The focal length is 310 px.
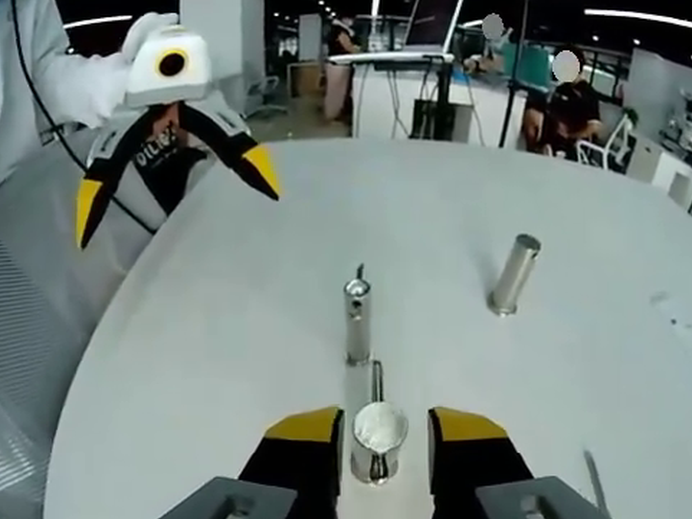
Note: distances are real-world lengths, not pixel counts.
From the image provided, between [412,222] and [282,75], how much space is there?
5389 mm

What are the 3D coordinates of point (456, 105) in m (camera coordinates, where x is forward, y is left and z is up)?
(1.831, -0.747, 1.086)

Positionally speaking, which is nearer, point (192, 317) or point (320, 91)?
point (192, 317)

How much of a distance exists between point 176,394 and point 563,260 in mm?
371

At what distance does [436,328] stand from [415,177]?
0.264 meters

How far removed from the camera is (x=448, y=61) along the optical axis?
1.718ft

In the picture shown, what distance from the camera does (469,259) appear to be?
0.269 m

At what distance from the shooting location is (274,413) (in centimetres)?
16.1

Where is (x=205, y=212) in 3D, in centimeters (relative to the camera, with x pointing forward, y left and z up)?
(35.2, 17.8, 6.1)

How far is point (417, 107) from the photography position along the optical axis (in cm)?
192.1

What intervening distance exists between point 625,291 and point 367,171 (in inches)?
14.60

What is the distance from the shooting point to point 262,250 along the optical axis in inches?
11.18

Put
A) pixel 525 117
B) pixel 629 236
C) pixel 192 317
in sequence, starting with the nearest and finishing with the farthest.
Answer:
pixel 192 317 → pixel 629 236 → pixel 525 117

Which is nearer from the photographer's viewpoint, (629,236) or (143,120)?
(143,120)

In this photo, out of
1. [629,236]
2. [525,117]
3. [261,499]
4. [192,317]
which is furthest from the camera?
[525,117]

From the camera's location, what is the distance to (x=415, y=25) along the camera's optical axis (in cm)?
68.6

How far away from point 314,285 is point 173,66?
8.68 inches

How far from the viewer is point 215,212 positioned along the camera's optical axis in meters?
0.349

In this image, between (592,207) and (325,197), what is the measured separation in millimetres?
421

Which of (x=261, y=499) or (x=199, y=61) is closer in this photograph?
(x=261, y=499)

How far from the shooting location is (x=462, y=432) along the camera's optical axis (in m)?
0.082

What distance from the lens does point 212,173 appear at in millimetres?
451

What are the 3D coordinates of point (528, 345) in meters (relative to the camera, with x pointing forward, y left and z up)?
(0.190, -0.135, -0.063)
